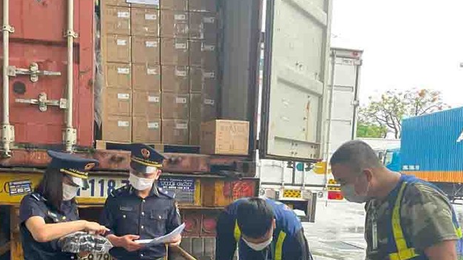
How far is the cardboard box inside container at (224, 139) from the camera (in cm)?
394.3
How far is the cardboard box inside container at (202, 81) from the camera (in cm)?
450.0
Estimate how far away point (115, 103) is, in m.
4.312
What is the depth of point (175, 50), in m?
4.434
